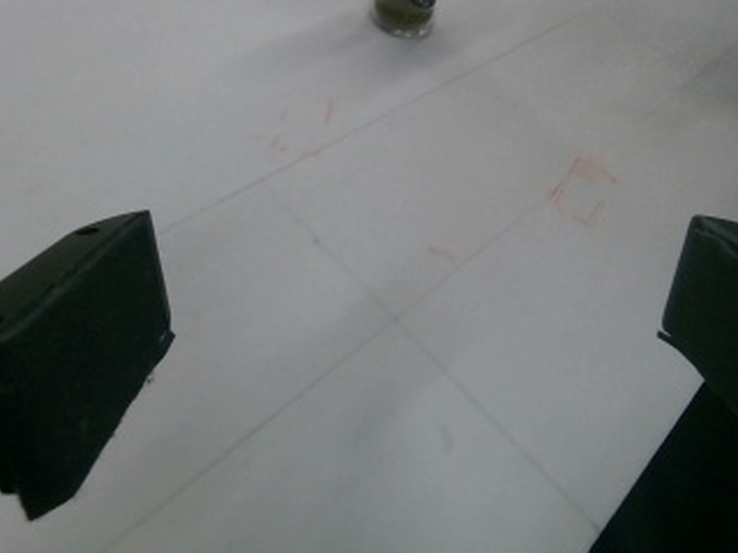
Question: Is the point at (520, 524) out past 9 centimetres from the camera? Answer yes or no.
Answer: yes

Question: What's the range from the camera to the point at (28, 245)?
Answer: about 20.2 centimetres

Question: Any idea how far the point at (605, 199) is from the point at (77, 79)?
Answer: about 27.8 centimetres

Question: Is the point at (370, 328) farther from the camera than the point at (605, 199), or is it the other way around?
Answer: the point at (605, 199)

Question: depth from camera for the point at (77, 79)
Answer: about 25.3 centimetres

